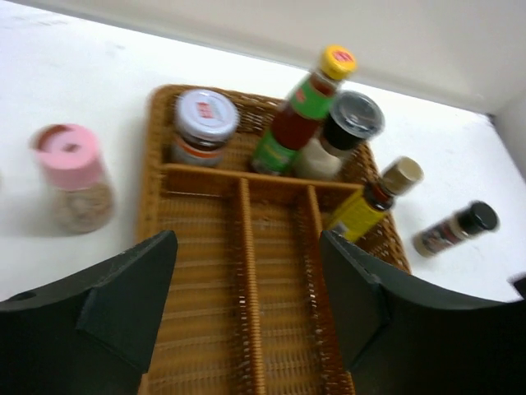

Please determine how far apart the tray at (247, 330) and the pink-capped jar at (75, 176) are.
200 mm
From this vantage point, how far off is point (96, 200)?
301 mm
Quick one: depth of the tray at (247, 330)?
294 mm
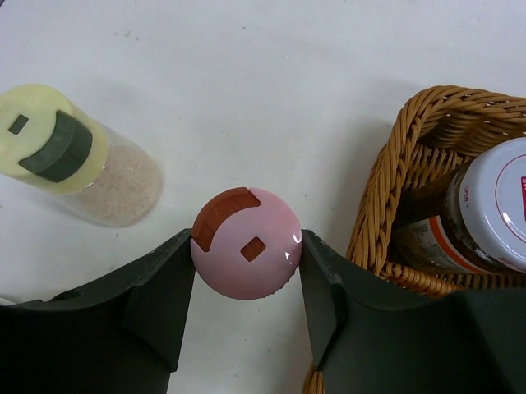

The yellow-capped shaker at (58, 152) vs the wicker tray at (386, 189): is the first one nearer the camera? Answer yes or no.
Yes
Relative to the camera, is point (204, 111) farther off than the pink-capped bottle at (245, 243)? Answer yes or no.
Yes
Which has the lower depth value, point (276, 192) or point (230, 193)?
Point (230, 193)
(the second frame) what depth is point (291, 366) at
220 mm
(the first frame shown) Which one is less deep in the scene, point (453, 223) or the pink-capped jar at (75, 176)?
The pink-capped jar at (75, 176)
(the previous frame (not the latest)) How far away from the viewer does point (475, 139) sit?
678 mm
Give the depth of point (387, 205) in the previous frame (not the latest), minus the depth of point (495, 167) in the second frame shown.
182 mm
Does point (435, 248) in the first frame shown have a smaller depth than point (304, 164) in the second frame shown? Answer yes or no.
No
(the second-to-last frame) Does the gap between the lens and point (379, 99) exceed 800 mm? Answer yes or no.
No
